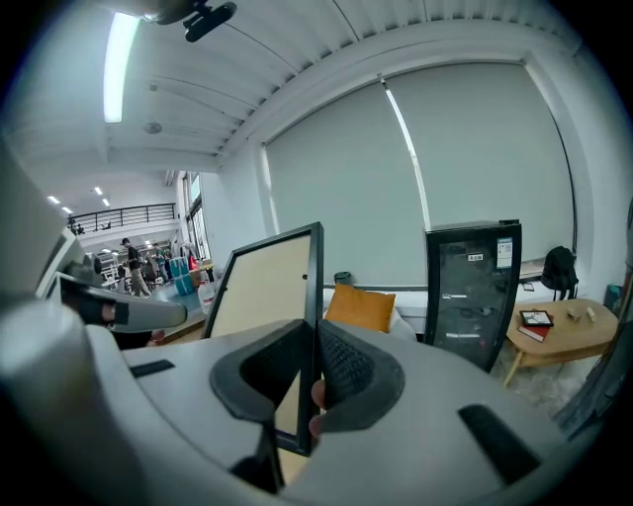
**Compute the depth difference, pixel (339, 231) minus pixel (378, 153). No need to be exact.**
By about 0.4 meters.

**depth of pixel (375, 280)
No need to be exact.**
About 1.4 meters from the camera.

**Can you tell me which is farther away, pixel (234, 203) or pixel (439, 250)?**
Pixel (234, 203) is the farther one.

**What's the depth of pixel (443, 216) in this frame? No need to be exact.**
1.0 meters, roughly.

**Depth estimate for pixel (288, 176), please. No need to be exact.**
That's 1.7 meters.

